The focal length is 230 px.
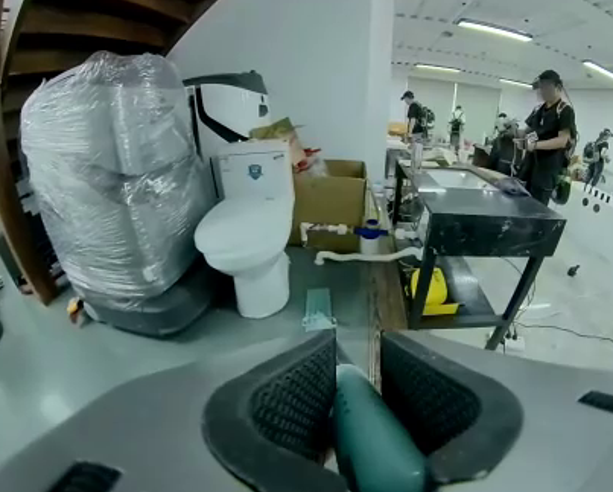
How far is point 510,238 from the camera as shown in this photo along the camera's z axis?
0.592 m

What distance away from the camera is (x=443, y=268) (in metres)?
1.168

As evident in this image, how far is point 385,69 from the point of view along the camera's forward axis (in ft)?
6.285

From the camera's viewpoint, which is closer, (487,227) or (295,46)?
(487,227)

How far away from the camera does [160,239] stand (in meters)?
0.919

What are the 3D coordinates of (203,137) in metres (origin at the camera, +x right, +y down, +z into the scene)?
(-0.664, -0.650, 1.328)

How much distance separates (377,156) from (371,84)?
94.0cm

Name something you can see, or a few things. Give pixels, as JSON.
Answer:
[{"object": "mop handle", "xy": [385, 471]}]

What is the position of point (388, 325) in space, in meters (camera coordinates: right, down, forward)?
(0.376, 0.383, 1.022)

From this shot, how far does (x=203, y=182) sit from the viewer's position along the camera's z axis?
1.132m

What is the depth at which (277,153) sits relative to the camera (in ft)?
3.722

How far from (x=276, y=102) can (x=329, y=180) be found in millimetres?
880

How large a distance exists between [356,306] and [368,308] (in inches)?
2.48

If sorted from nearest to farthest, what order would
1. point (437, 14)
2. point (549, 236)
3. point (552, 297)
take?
point (549, 236), point (552, 297), point (437, 14)

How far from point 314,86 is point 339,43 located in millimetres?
397

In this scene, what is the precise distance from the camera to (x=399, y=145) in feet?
9.710

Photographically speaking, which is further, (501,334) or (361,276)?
(361,276)

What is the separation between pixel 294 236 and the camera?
1612mm
